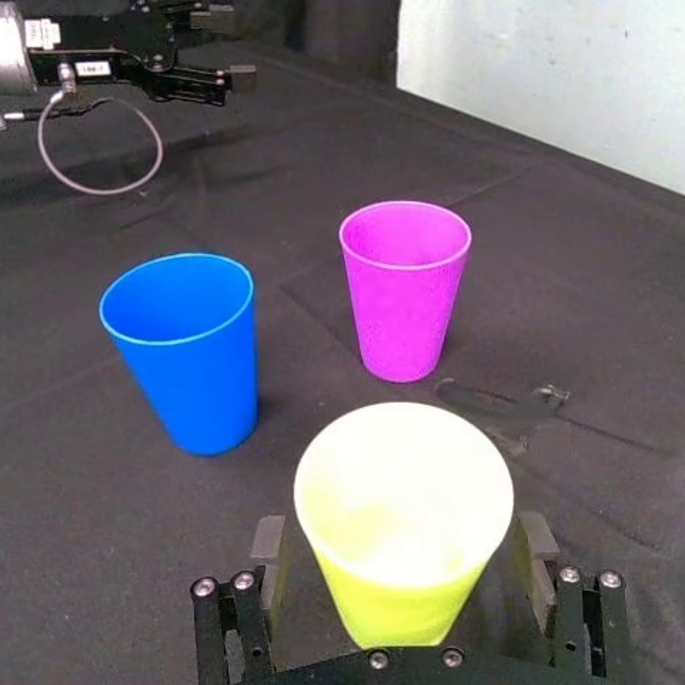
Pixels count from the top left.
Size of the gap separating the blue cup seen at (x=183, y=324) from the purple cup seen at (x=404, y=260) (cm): 4.4 cm
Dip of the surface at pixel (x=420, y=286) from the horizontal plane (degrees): 83°
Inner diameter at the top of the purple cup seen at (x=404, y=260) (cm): 6.1 cm
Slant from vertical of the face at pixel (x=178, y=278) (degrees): 11°
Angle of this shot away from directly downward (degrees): 49°
